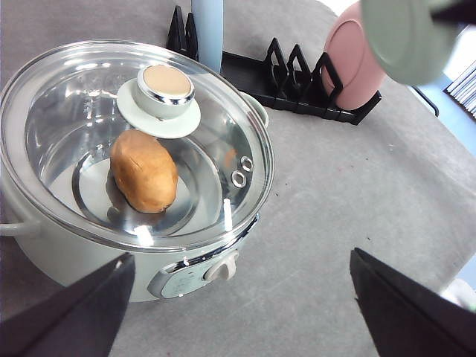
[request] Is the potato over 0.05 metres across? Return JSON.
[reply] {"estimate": true}
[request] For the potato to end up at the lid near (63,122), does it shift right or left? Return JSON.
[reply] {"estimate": "left"}
